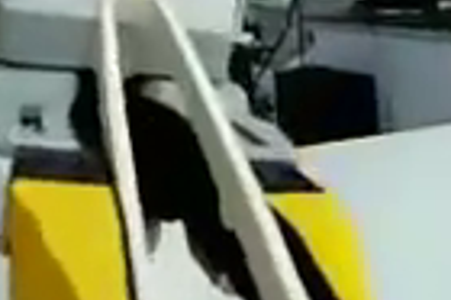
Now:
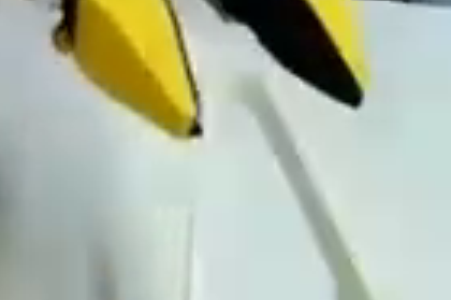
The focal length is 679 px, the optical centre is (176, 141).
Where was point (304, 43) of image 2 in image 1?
moved
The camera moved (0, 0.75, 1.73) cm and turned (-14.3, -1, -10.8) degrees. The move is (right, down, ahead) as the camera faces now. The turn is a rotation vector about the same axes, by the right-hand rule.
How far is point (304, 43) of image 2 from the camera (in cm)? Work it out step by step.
In image 1: it moved, so can't triangulate
Estimated depth ≈ 18.8 cm
